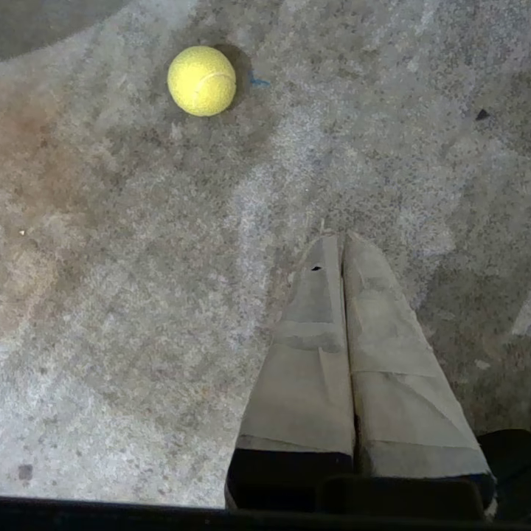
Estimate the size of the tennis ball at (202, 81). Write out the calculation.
Actual span ≈ 6.5 cm
Edge pixels: (167, 81), (235, 81)
Apparent span = 235 − 167 = 68 px
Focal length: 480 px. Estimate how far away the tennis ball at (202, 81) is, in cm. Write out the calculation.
Distance from the camera = focal length × actual span / apparent span = 480 × 6.5 / 68 = 45.9 cm
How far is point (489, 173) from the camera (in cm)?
51.8
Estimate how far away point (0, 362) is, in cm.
56.6
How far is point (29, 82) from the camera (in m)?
0.51
